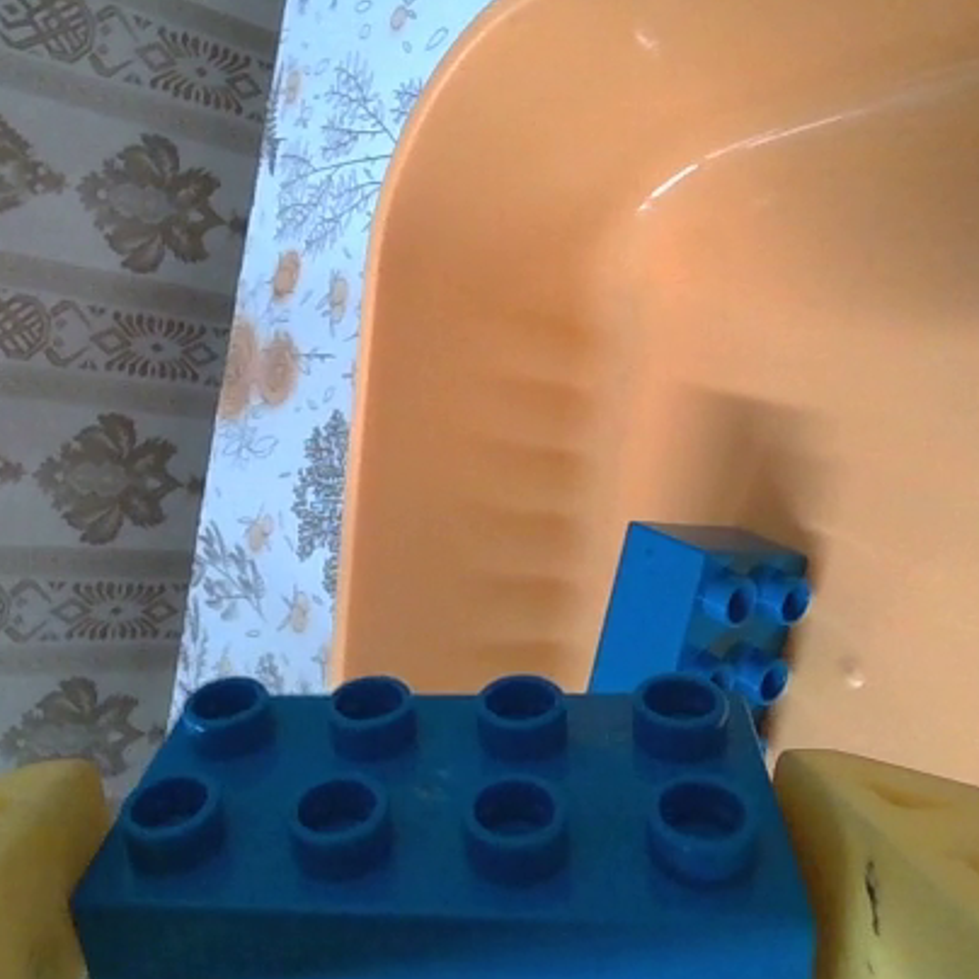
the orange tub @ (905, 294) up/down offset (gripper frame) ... 2 cm up
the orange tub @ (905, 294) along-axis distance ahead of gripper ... 10 cm
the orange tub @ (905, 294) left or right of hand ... right
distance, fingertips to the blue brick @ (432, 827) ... 1 cm
